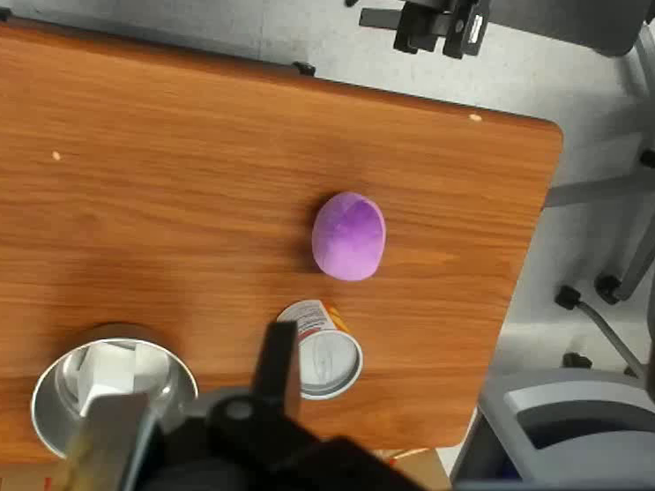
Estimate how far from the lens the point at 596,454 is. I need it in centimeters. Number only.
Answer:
96
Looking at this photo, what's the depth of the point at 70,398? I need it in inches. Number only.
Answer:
21
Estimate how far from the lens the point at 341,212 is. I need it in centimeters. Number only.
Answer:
49
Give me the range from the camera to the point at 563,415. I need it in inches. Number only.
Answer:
41
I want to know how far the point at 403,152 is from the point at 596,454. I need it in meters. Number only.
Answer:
0.69
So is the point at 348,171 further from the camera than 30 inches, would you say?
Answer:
No.
